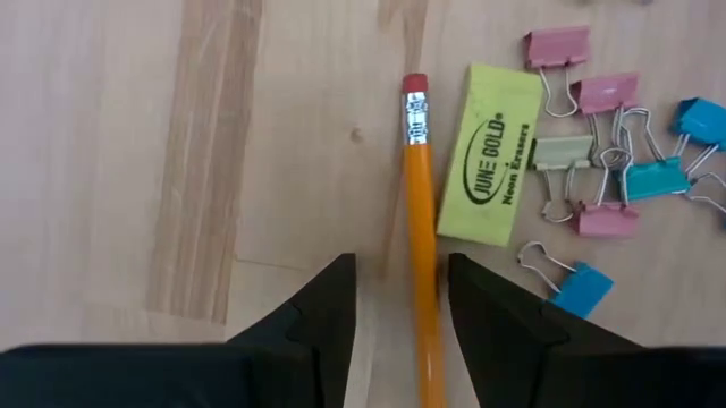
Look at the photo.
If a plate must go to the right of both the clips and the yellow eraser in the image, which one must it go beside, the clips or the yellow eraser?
The clips.

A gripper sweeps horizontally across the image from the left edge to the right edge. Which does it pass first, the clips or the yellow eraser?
The yellow eraser.

